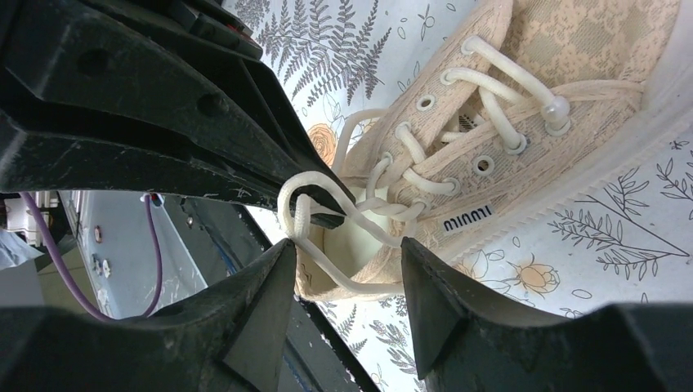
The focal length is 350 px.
<question>How far should you strafe to line up with the shoe, in centimetres?</question>
<answer>Approximately 5.0cm to the right.</answer>
<question>how much further does the gripper need to advance to be level with the shoe
(in centimetres)</question>
<answer>2.7cm or so.</answer>
